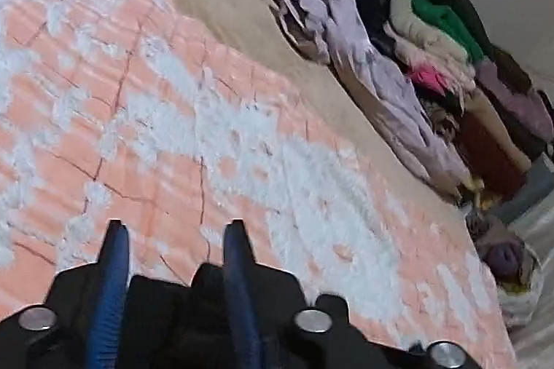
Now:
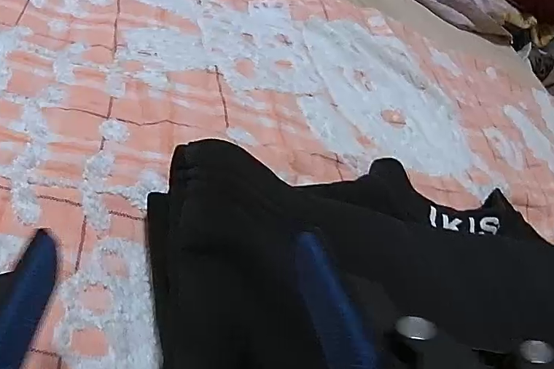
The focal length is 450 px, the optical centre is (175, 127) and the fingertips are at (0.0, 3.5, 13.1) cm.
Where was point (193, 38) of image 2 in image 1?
[187, 122]
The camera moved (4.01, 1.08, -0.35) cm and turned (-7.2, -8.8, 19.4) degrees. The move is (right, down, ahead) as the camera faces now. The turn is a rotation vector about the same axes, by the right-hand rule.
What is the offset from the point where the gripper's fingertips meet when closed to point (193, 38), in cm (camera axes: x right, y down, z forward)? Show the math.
Match in image 1: (187, 122)
Lens distortion: small
With the camera's turn undone = (187, 122) rotated by (7.2, 8.8, -19.4) degrees = (244, 50)
Disparity in x = 244 - 193 = 51 px
Pixels from centre = 244 - 175 = 69 px
Depth = (focal length * move right - pixels from centre * move ahead) / disparity = (450 * 4.01 - 69 * (-0.35)) / 51 = (1804.5 - (-24.15)) / 51 = 1828.65 / 51 = 35.9 cm
Right of the camera ~ 1.5 cm
Down from the camera ~ -7.2 cm
Offset = (right, down, depth) - fingertips = (1.5, -7.2, 35.9) - (0.0, 3.5, 13.1) = (1.5, -10.7, 22.8) cm
If I closed now, would that point be between the fingertips? no
